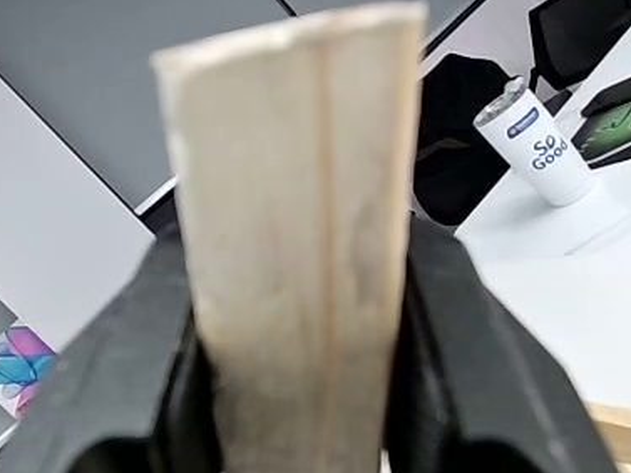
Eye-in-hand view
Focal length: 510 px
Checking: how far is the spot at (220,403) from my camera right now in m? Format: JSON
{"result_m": 0.066}

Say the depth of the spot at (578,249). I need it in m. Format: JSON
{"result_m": 0.628}

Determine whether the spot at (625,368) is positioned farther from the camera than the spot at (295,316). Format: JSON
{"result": true}

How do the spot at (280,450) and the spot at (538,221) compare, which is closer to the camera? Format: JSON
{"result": "spot at (280,450)"}

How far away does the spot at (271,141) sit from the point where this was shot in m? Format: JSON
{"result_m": 0.054}

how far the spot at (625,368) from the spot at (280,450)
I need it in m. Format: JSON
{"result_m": 0.461}

